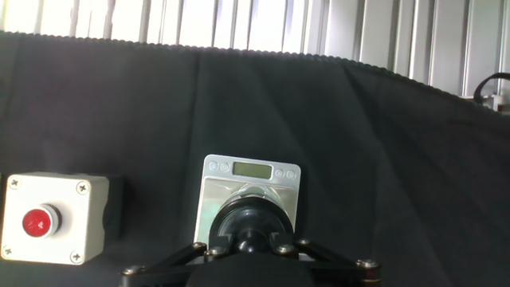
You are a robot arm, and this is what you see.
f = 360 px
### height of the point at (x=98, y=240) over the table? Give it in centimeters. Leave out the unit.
5.8

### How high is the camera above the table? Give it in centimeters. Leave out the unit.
40.3

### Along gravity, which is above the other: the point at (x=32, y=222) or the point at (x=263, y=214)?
point at (x=263, y=214)

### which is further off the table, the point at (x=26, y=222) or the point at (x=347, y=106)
point at (x=26, y=222)

